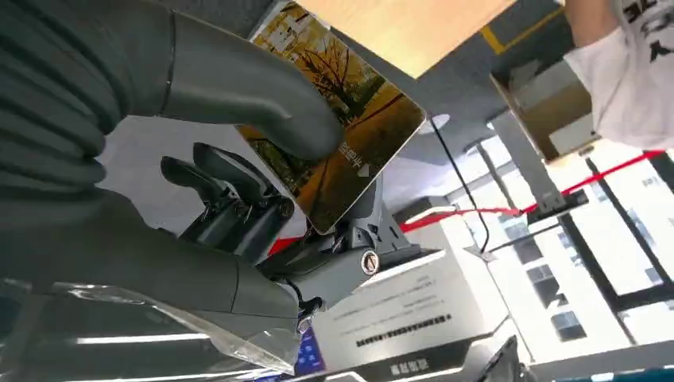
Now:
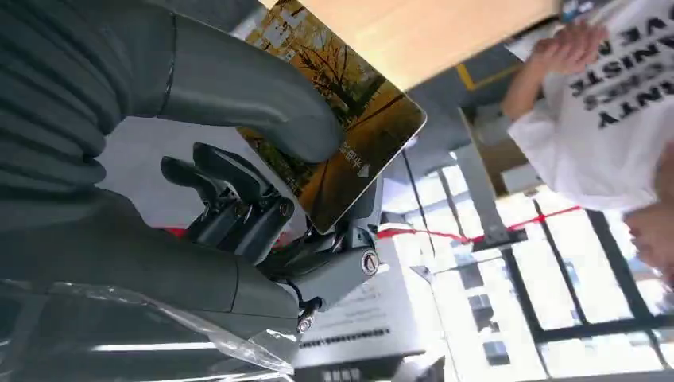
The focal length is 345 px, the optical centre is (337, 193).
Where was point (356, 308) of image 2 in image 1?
[413, 298]
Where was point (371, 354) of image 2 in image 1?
[436, 343]
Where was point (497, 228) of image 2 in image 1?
[550, 194]
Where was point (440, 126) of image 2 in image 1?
[473, 97]
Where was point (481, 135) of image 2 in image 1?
[518, 99]
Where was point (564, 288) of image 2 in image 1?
[636, 246]
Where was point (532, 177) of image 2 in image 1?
[587, 132]
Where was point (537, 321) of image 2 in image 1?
[610, 286]
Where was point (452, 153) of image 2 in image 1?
[489, 123]
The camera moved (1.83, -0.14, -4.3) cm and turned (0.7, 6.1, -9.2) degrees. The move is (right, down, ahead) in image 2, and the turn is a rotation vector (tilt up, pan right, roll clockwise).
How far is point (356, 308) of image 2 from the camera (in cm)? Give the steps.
Same point in image 1: (413, 298)
Lens distortion: small
Corrected for the turn = (413, 298) rotated by (-0.7, -6.1, 9.2) degrees = (358, 309)
Shift in x = 358 - 356 = 2 px, too small to triangulate
Depth: about 422.1 cm
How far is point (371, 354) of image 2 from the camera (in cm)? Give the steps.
Same point in image 1: (436, 343)
Lens distortion: small
Corrected for the turn = (436, 343) rotated by (-0.7, -6.1, 9.2) degrees = (373, 356)
Shift in x = 373 - 371 = 2 px, too small to triangulate
Depth: about 402.8 cm
